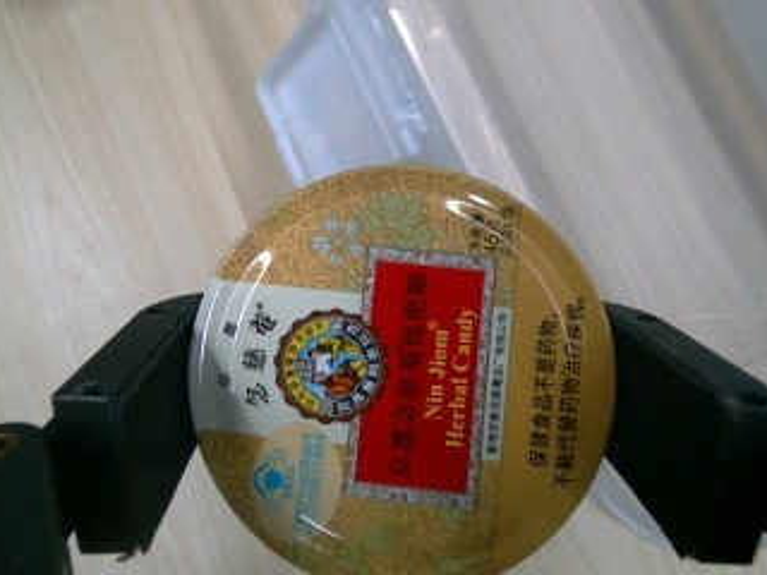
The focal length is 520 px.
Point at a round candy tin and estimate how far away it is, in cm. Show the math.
Position in the image: (401, 389)
Edges: (192, 368), (612, 368)
Apparent size = 612 - 192 = 420 px
Actual size: about 6.6 cm
Depth = focal length * actual size / apparent size = 520 * 6.6 / 420 = 8.2 cm
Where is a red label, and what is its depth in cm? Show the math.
Position in the image: (415, 449)
Edges: (412, 488), (433, 266)
Apparent size = sqrt((433 - 412)^2 + (488 - 266)^2) = 223 px
Actual size: about 3.4 cm
Depth = focal length * actual size / apparent size = 520 * 3.4 / 223 = 7.9 cm
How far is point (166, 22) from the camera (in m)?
0.251
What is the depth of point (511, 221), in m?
0.080
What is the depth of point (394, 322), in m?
0.081
